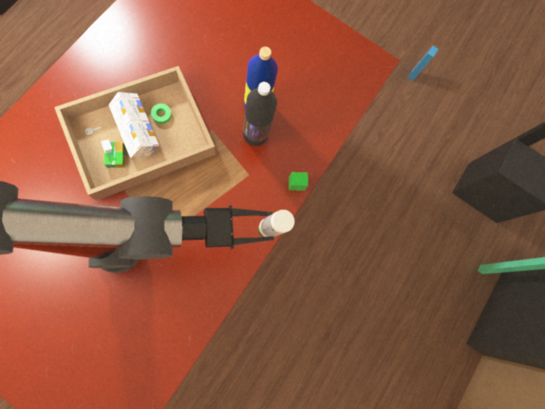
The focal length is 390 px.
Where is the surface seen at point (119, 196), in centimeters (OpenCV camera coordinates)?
(-48.2, -2.5, 124.4)

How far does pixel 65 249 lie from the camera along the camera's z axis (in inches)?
34.85

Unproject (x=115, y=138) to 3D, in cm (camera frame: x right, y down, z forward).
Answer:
(-50.9, -21.3, 128.1)

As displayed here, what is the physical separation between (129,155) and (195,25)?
53.3cm

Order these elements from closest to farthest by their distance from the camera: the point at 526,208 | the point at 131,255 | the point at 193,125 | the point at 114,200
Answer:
the point at 131,255 → the point at 114,200 → the point at 193,125 → the point at 526,208

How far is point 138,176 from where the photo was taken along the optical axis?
3.921ft

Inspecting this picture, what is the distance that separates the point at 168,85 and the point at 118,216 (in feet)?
2.313

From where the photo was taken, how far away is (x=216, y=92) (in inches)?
53.60

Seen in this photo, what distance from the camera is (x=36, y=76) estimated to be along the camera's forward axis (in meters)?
2.215

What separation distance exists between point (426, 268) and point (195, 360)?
5.013 feet

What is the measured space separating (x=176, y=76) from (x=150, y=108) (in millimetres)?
139

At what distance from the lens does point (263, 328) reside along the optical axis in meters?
2.051

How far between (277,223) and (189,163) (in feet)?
1.747

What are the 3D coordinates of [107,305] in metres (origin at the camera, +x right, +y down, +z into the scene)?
(-0.489, 0.298, 1.169)

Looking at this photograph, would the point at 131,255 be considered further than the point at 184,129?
No

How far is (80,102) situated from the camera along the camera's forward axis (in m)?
1.220

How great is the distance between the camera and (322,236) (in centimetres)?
219.5

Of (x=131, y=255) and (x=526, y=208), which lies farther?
(x=526, y=208)

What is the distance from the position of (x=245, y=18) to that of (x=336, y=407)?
6.074 ft

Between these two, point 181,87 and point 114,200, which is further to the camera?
point 181,87

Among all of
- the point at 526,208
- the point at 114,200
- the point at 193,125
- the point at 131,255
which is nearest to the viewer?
the point at 131,255

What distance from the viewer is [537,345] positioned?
1699 millimetres

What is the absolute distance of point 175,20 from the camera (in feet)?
4.609
